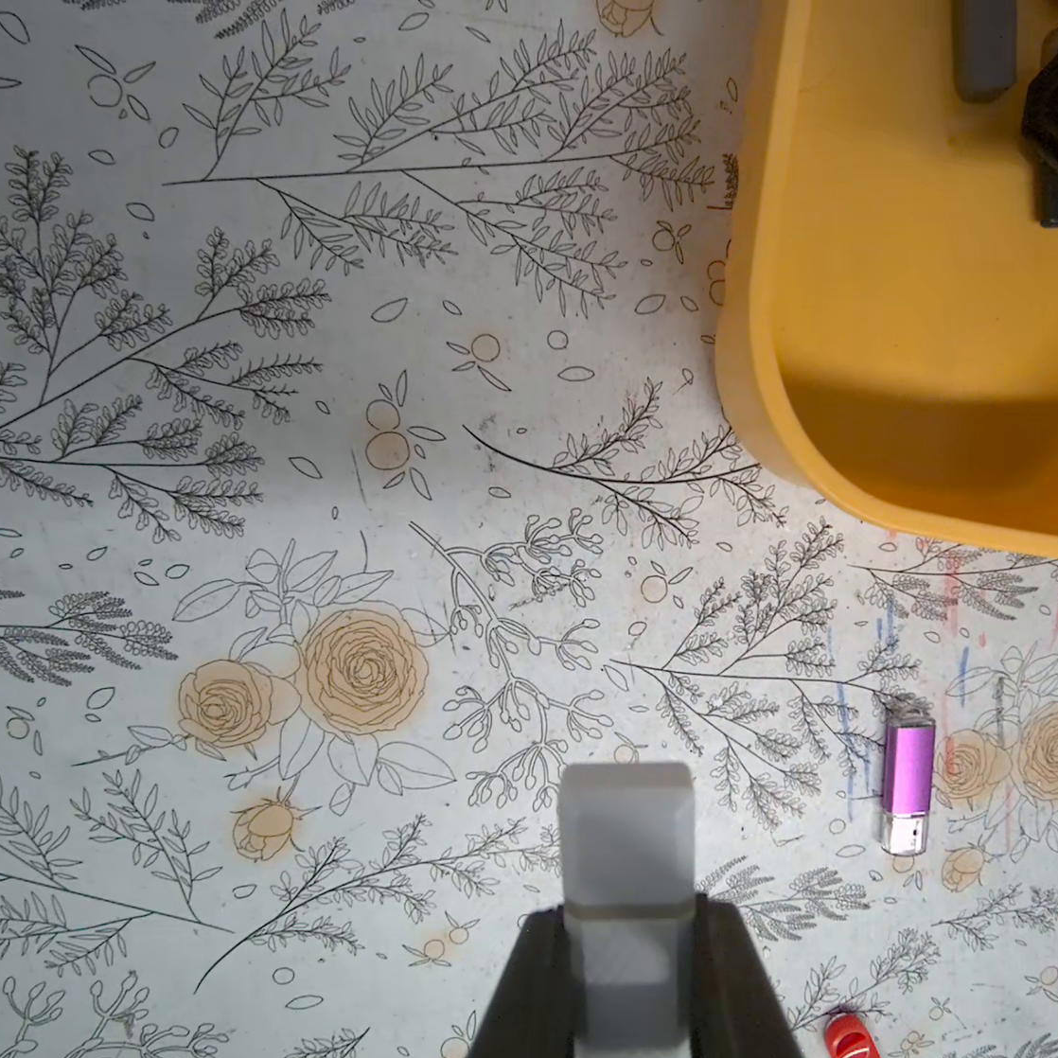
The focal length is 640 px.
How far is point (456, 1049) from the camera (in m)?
0.219
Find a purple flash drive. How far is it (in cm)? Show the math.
Pixel: (909, 731)
Endpoints: (899, 855), (913, 713)
Span in pixels = √((913 − 899)² + (855 − 713)²) = 143 px
Real span ≈ 5.1 cm
Distance = focal length × real span ÷ span in pixels = 640 × 5.1 ÷ 143 = 22.8 cm
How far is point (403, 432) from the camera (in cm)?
19.3
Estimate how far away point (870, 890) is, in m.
0.242
